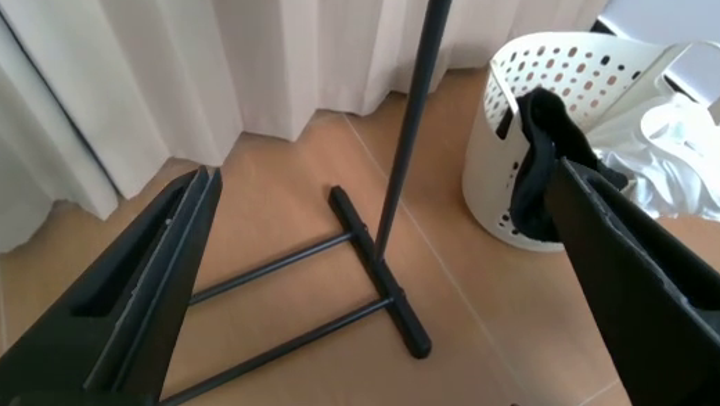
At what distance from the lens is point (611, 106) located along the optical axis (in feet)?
3.35

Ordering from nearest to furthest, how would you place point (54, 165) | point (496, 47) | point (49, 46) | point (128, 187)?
point (49, 46) → point (54, 165) → point (128, 187) → point (496, 47)

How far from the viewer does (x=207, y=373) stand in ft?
2.73

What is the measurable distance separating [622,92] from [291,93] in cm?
72.0

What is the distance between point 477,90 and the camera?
4.281 feet

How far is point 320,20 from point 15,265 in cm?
81.3

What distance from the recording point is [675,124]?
736 millimetres

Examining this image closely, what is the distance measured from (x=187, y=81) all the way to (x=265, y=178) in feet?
1.04

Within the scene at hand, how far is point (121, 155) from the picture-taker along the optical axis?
88.4cm

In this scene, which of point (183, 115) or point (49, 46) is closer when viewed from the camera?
point (49, 46)

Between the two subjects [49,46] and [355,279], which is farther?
[355,279]

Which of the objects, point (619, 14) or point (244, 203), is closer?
point (244, 203)

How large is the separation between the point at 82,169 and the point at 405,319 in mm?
676

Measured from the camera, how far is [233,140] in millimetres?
1064

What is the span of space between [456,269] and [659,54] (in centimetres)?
59.1

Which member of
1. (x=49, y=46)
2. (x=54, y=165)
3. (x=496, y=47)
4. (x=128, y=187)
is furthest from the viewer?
(x=496, y=47)

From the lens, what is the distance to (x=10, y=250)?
35.37 inches

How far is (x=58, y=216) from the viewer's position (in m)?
0.97

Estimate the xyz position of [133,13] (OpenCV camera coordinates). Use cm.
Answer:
(-36.3, -30.4, 71.0)

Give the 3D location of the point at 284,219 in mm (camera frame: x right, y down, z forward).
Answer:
(-171, 37, 1023)

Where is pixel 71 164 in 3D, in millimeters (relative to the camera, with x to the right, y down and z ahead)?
(-524, -71, 806)

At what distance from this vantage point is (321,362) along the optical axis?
86.1 centimetres

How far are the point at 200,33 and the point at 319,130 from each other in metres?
0.42
